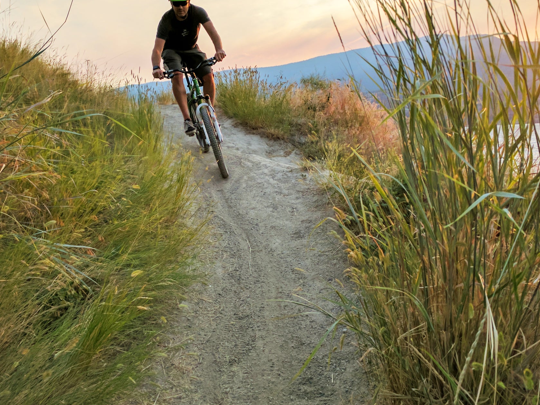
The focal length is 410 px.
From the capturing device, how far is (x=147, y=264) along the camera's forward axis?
335 centimetres

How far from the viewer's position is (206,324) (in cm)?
340

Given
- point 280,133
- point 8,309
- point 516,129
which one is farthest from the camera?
point 280,133

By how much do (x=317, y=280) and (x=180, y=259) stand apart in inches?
49.9

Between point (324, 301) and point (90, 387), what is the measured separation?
1.89 meters

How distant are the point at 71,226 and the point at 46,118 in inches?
66.9

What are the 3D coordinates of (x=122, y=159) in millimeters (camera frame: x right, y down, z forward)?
(-1501, -438, 4201)

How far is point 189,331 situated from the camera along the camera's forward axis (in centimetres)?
330

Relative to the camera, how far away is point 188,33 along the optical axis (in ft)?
21.1

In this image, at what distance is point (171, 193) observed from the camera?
4337 millimetres

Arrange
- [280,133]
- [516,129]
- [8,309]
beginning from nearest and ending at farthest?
[516,129] < [8,309] < [280,133]

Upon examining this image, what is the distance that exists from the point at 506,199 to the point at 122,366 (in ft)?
7.28

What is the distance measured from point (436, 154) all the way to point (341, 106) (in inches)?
290

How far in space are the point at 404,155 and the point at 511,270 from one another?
1.85 feet

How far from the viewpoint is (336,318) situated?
244cm

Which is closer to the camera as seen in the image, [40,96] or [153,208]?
[153,208]

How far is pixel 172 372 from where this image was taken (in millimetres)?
2902

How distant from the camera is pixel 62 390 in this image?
211 cm

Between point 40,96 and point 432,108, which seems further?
point 40,96

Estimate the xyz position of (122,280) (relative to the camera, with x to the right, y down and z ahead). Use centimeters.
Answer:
(-105, 55, 300)

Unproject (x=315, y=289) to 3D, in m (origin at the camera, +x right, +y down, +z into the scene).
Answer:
(0.41, 0.77, 3.73)

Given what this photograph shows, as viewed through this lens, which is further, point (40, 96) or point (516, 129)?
point (40, 96)

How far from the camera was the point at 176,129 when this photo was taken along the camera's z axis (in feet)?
27.7
